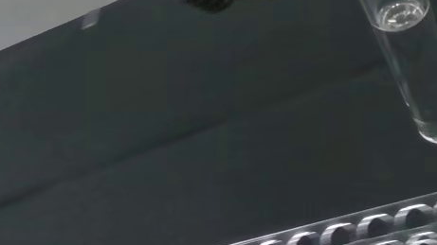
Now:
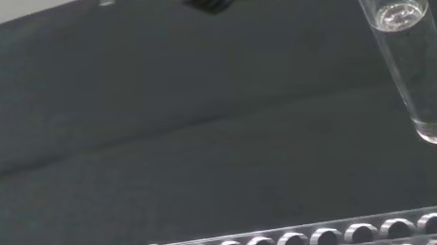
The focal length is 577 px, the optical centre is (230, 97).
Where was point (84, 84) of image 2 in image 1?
[65, 109]
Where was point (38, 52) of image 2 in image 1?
[20, 82]
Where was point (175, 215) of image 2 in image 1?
[158, 234]
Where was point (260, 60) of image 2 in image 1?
[236, 65]
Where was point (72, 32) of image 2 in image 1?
[52, 58]
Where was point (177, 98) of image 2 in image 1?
[156, 114]
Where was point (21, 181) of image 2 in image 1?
[5, 214]
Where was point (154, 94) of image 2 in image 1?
[133, 111]
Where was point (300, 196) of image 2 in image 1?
[282, 201]
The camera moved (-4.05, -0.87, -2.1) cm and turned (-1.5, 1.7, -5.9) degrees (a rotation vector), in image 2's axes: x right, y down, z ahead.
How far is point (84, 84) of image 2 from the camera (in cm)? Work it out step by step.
In image 1: (65, 109)
Lens distortion: small
Corrected for the turn = (65, 109) rotated by (1.5, -1.7, 5.9) degrees = (47, 76)
Disparity in x = 47 − 84 = -37 px
Pixels from centre = 47 − 230 = -183 px
Depth = (focal length × move right − pixels from centre × move ahead) ÷ disparity = (577 × (-4.05) − (-183) × (-2.1)) ÷ (-37) = (-2336.85 − 384.3) ÷ (-37) = -2721.15 ÷ (-37) = 73.5 cm
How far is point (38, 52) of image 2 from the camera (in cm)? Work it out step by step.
In image 1: (20, 82)
Lens distortion: small
Corrected for the turn = (20, 82) rotated by (1.5, -1.7, 5.9) degrees = (4, 44)
Disparity in x = 4 − 38 = -34 px
Pixels from centre = 4 − 230 = -226 px
Depth = (focal length × move right − pixels from centre × move ahead) ÷ disparity = (577 × (-4.05) − (-226) × (-2.1)) ÷ (-34) = (-2336.85 − 474.6) ÷ (-34) = -2811.45 ÷ (-34) = 82.7 cm
